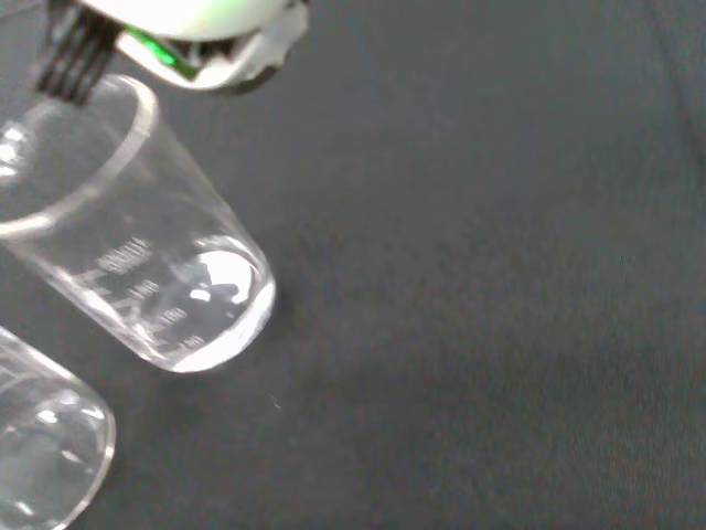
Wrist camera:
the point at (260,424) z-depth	237 millimetres
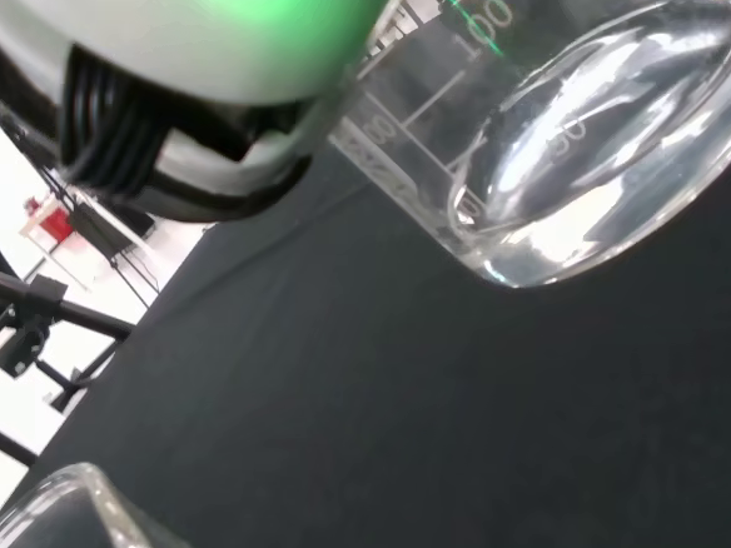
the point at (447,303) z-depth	320 millimetres
